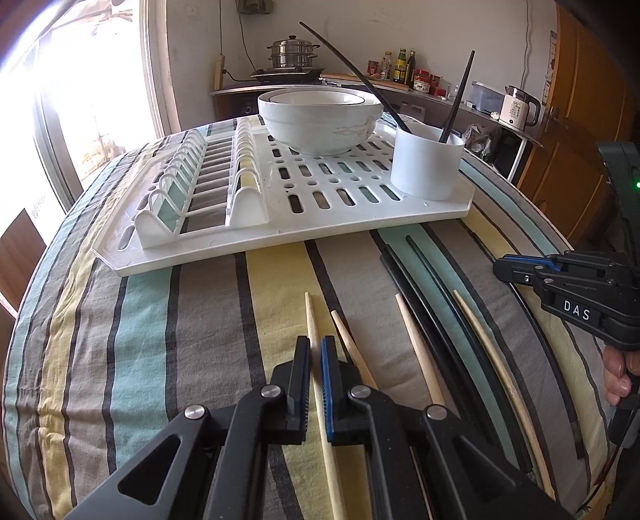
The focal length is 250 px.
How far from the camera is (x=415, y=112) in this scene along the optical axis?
1.141 m

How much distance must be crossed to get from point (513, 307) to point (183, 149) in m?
0.402

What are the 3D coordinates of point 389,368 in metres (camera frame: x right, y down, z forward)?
(0.040, 0.049, 0.125)

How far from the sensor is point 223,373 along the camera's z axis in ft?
0.395

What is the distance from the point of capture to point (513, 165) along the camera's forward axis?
95.7 cm

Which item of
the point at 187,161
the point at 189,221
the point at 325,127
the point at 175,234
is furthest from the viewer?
the point at 187,161

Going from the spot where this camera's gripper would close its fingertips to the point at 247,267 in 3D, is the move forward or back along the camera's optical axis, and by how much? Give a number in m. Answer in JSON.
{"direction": "forward", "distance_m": 0.037}

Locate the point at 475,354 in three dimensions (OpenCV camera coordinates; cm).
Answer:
(10.1, 4.8, 12.8)

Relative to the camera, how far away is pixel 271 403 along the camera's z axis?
0.075 m

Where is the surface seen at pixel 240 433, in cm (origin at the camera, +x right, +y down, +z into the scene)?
(-2.2, 4.4, 5.9)

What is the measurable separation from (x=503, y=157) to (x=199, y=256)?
1.710 metres

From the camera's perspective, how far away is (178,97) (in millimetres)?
854

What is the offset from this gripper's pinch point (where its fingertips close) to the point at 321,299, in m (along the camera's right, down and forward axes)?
(0.003, -0.022, 0.023)

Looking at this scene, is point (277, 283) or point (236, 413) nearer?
point (236, 413)

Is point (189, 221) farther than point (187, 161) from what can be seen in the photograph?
No

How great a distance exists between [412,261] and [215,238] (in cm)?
14.9

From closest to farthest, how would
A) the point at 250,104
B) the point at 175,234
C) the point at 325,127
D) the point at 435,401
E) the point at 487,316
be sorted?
the point at 435,401 < the point at 487,316 < the point at 175,234 < the point at 325,127 < the point at 250,104

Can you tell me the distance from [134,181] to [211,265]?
217 mm

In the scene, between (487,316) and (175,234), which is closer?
(487,316)

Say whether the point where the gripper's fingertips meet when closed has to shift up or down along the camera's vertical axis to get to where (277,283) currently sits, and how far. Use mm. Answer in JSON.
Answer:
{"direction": "up", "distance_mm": 33}

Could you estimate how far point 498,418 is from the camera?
9.9 centimetres

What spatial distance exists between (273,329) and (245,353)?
0.022 meters

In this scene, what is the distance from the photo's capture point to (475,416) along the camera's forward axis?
0.335 ft

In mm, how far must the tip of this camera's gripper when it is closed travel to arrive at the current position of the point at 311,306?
26

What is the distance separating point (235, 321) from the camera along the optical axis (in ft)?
0.462

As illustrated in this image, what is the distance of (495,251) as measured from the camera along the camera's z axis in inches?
7.52

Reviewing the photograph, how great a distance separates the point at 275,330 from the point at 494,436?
148 millimetres
